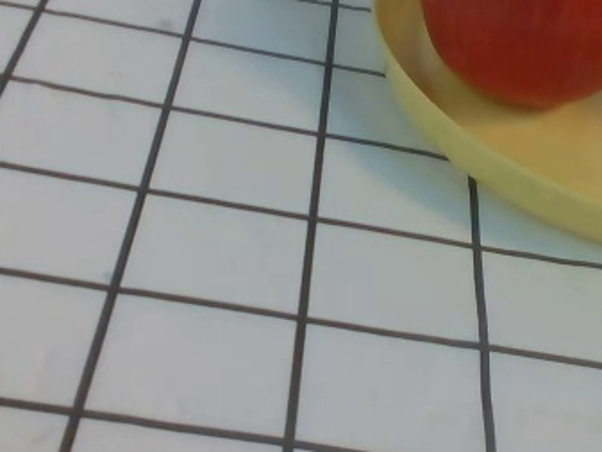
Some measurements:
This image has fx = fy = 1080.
(1) Which lies at the greater depth: the spot at pixel (399, 15) or the spot at pixel (504, 43)?
Solution: the spot at pixel (399, 15)
(2) Less than 55 cm from the camera: is that where the spot at pixel (595, 25) is?
Solution: yes
(3) How far off is the spot at pixel (97, 426) from whoever took this picture? (Unit: cm)
Solution: 24.5 cm
(4) Please tell me the depth of the spot at pixel (77, 352) as seen from the camera. (Unit: cm)
Solution: 26.0 cm
(5) Find the distance between the spot at pixel (554, 256) and the camera. (Unit: cm)
Solution: 31.0 cm
(6) Between the spot at pixel (504, 43) and the spot at pixel (97, 426), what's the distance? (Unit: cm)
Solution: 16.7 cm
(7) I want to know how far the spot at pixel (320, 240) is from the camera. (Unit: cm)
Solution: 30.1 cm
(8) How distant is the spot at pixel (554, 256) from the spot at pixel (320, 240)? (Unit: cm)
Solution: 6.9 cm
